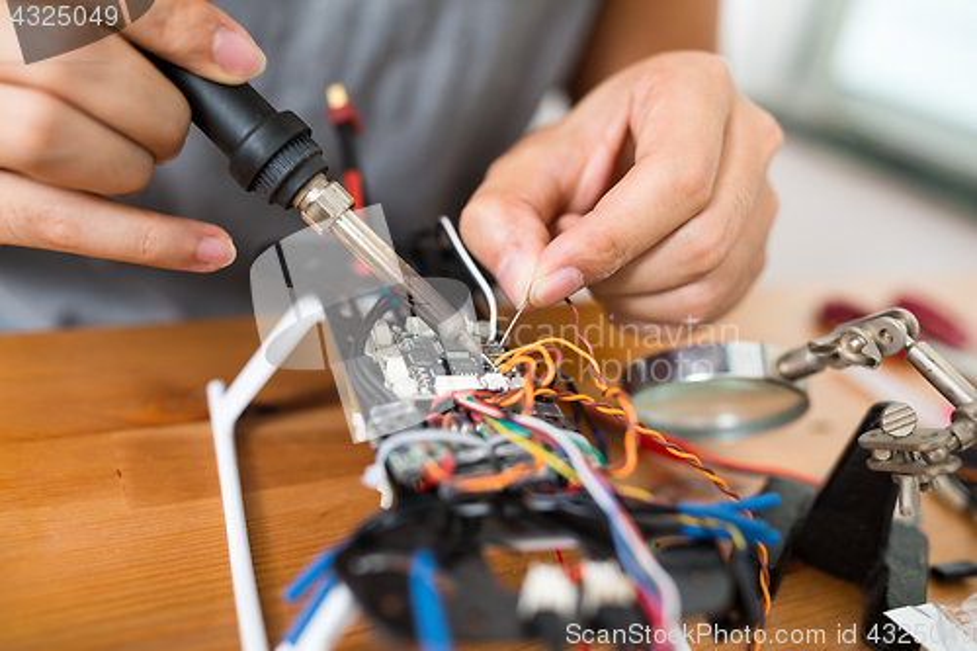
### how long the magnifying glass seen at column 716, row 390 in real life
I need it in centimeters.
7.5

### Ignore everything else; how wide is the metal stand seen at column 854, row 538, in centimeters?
4.7

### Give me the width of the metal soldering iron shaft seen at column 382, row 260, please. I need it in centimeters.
1.0

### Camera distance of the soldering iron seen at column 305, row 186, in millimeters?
250

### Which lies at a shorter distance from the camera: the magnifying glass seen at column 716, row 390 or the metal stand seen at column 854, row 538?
metal stand

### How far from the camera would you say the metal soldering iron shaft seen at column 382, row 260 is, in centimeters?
26.7

